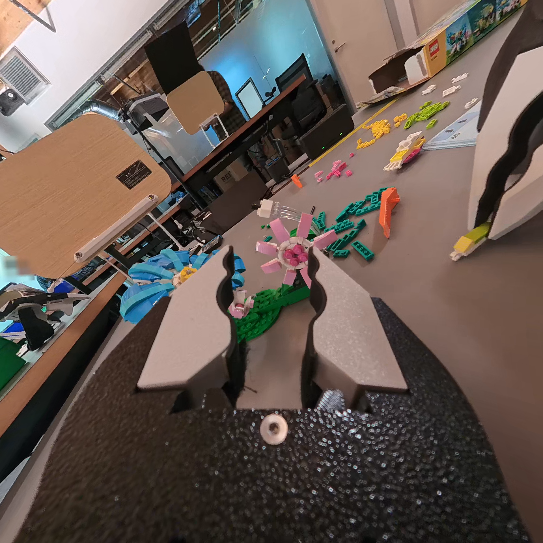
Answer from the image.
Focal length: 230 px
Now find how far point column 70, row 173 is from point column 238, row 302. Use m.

0.526 m

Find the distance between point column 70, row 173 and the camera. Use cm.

48.1 cm

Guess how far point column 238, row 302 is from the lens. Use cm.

22.1 cm

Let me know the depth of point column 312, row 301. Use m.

0.111 m

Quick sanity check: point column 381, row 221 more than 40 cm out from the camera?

no

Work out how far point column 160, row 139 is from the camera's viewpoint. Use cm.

338.7 cm

